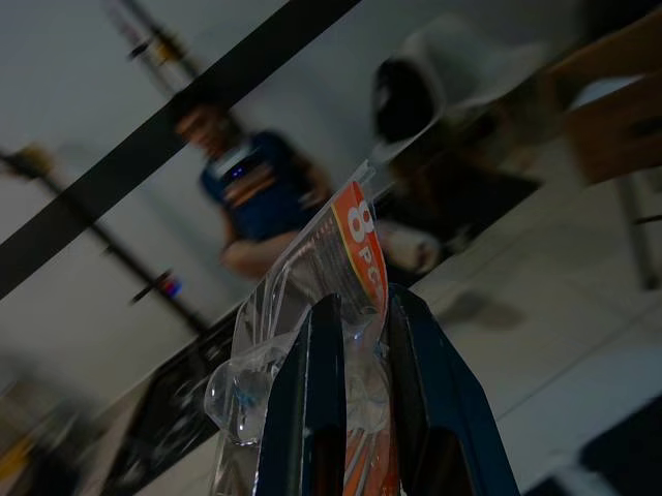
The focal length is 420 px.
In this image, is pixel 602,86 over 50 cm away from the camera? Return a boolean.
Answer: true
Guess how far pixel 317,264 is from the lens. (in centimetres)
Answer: It's 12.8 cm away.
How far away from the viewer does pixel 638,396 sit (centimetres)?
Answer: Depth: 90.9 cm.
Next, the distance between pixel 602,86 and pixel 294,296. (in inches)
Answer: That's roughly 39.6 in.
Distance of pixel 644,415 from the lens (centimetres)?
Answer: I'd say 86.4 cm.
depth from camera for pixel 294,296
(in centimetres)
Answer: Looks like 13.5 cm.
